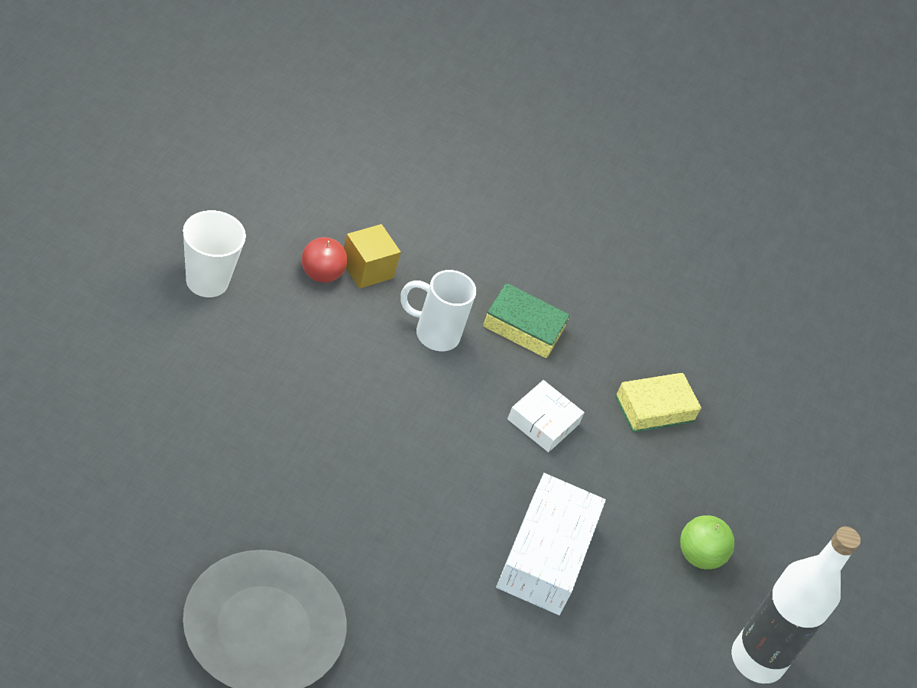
Input: Could you check which is nearer to the camera, the cup located at 212,251 or the plate located at 264,621?
[A] the cup
[B] the plate
Output: B
Input: Please report the distance between the lens and the sponge located at 526,320.
[A] 1.10 meters
[B] 2.38 meters
Output: B
Input: 3 meters — is the mug located at 442,309 closer than that to the camera?
[A] No
[B] Yes
Output: B
Input: What distance is the spot at 778,530 from the camera at?
[A] 1.40 meters
[B] 0.85 meters
[C] 2.28 meters
Output: C
